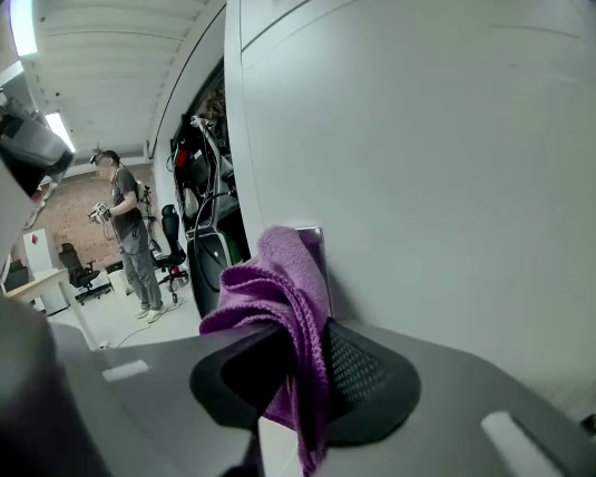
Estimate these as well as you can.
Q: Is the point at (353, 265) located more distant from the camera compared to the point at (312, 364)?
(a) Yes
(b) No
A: (a) Yes
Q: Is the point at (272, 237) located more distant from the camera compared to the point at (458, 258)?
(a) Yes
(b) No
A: (a) Yes
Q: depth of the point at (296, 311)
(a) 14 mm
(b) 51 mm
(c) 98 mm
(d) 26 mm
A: (c) 98 mm
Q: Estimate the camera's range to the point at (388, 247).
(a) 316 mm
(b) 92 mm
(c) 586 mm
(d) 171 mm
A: (b) 92 mm
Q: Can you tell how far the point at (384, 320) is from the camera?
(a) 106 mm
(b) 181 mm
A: (a) 106 mm
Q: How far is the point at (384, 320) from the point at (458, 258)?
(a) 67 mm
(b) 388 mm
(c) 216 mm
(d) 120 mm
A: (a) 67 mm
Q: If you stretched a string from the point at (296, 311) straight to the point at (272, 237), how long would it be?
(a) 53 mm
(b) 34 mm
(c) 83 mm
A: (a) 53 mm
